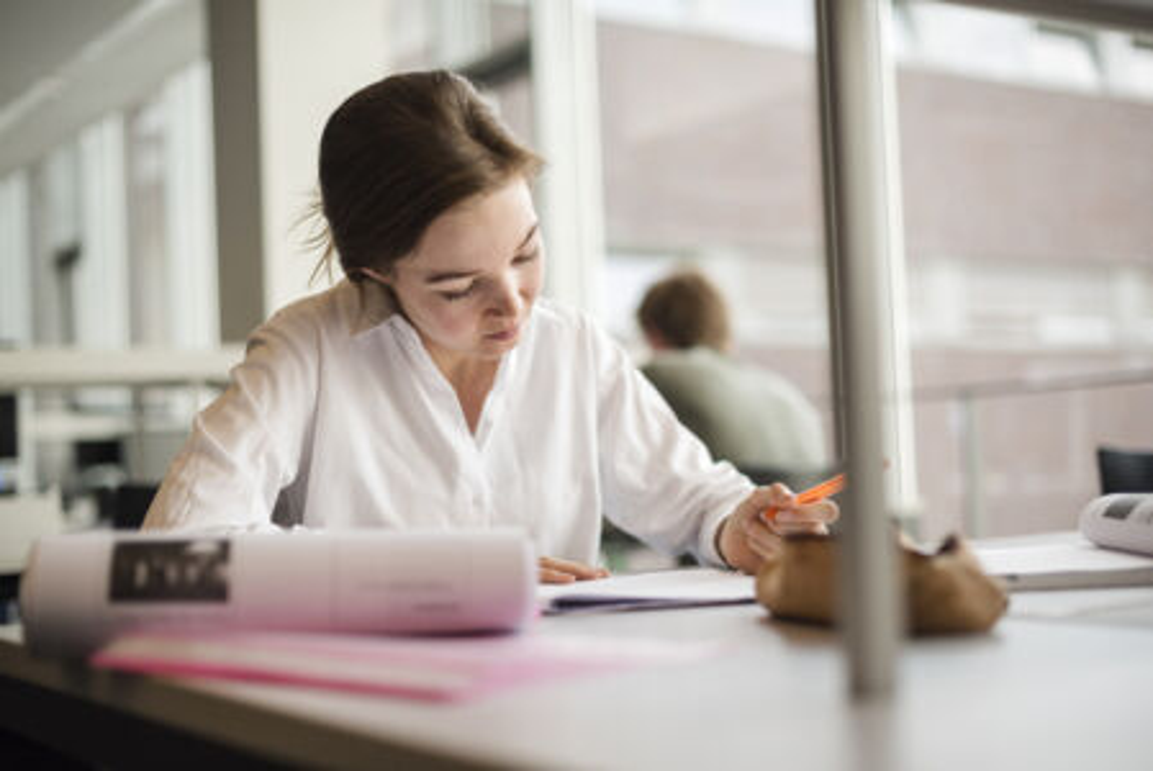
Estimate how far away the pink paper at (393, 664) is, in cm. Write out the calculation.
Opposite edges: (95, 652), (688, 660)
Real size ≈ 27.0 cm
Size in the image = √((688 - 95)² + (660 - 652)²) = 593 px
Focal length ≈ 1150 px
Depth = focal length · real size / size in the image = 1150 · 27.0 / 593 = 52.4 cm
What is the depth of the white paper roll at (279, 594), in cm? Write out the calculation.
Opposite edges: (19, 594), (535, 588)
Real size ≈ 26.2 cm
Size in the image = √((535 - 19)² + (594 - 588)²) = 516 px
Depth = focal length · real size / size in the image = 1150 · 26.2 / 516 = 58.4 cm
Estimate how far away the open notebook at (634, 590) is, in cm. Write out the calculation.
Opposite edges: (539, 597), (754, 584)
Real size ≈ 15.4 cm
Size in the image = √((754 - 539)² + (597 - 584)²) = 215 px
Depth = focal length · real size / size in the image = 1150 · 15.4 / 215 = 82.4 cm
